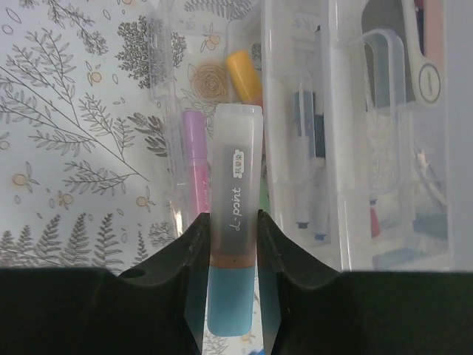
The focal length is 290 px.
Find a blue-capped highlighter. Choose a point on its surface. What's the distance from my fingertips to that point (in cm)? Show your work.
Where the fingertips would meet: pixel (234, 218), depth: about 14.9 cm
Blue-capped highlighter: pixel (237, 151), depth: about 12.8 cm
Forward = object depth - fingertip depth = 12.8 - 14.9 = -2.1 cm
Right of the fingertips: about 0.2 cm
Down from the fingertips: about -3.2 cm
Distance = sqrt(forward^2 + right^2 + down^2) = sqrt((-2.1)^2 + 0.2^2 + (-3.2)^2) = 3.8 cm
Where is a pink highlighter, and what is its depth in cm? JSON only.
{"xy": [193, 118], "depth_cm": 24.3}
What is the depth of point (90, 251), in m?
0.23
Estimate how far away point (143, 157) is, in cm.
24.9
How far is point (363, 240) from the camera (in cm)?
17.3
